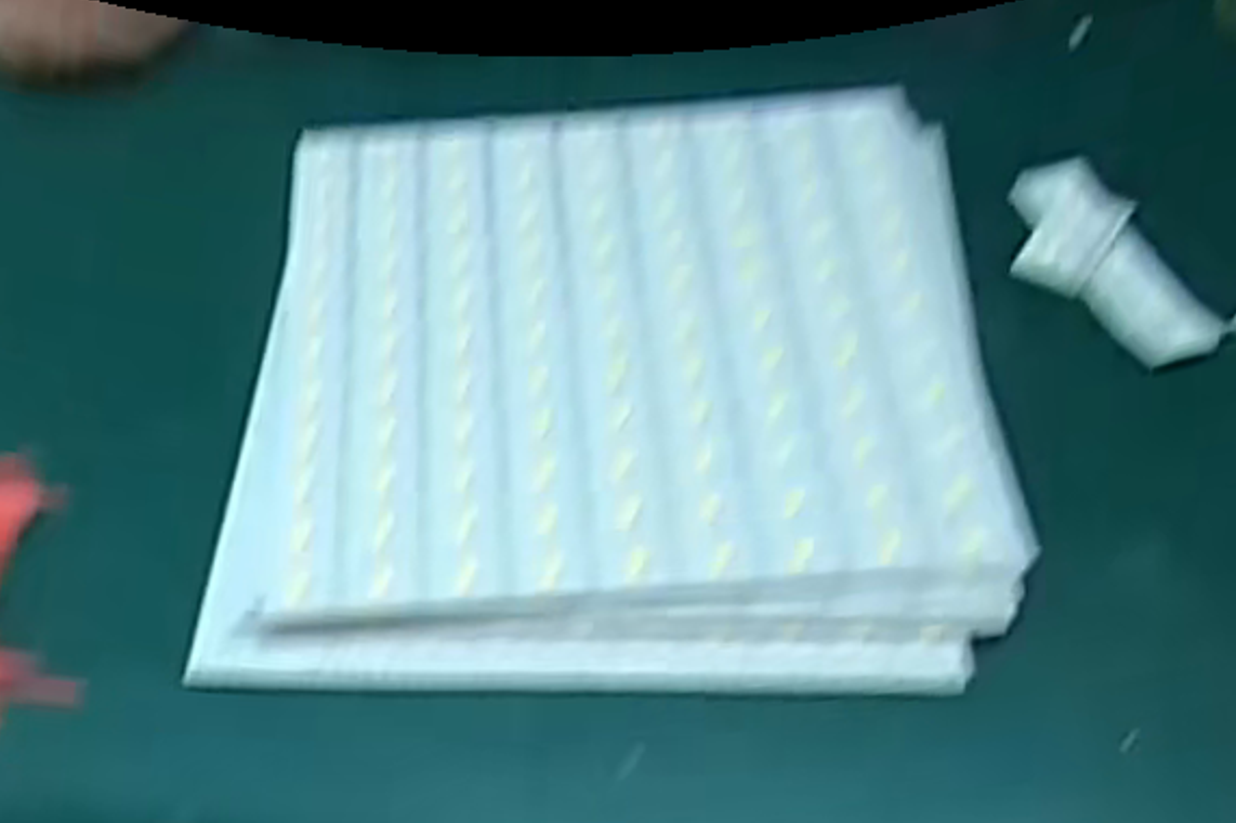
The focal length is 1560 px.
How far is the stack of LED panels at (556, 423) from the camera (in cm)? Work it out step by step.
Opposite edges: (219, 535), (1037, 535)
True span ≈ 25.6 cm
Span in pixels = 1037 - 219 = 818 px
Depth = focal length × true span / span in pixels = 1560 × 25.6 / 818 = 48.8 cm
